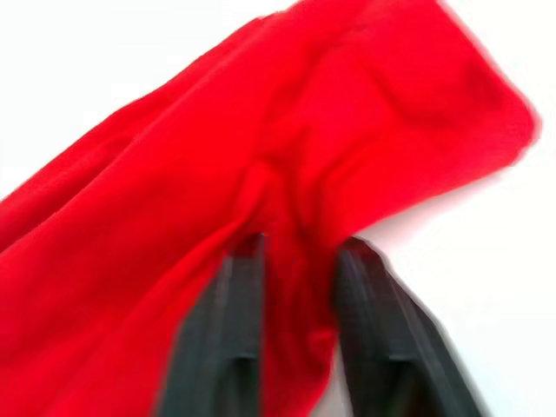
Compute the norm of the vector from the spot at (130, 207) to the spot at (186, 256). Measure in inches. Use a full sentence. In the real scene, the spot at (130, 207) and the spot at (186, 256) are separated by 0.8 in, point to point.
Guess how far the spot at (354, 110) is from the lens. Measure in inches. Use a full sentence. From the lens, the spot at (354, 110) is about 3.8 in away.
distance from camera to the spot at (335, 23), in inches? Use a full sentence. In camera coordinates, the spot at (335, 23) has a depth of 4.1 in.
How far does the spot at (302, 136) sit from the spot at (335, 23), in inches? Use a full sentence. The distance of the spot at (335, 23) from the spot at (302, 136) is about 1.6 in.
Give the depth of the spot at (130, 207) relative to the camera. Measure in inches. Use a full sentence. The z-distance from the camera to the spot at (130, 207) is 3.7 in.
So how far away from us is the spot at (241, 110) in this picture, in inches? Use a full sentence. The spot at (241, 110) appears at a camera distance of 3.9 in.
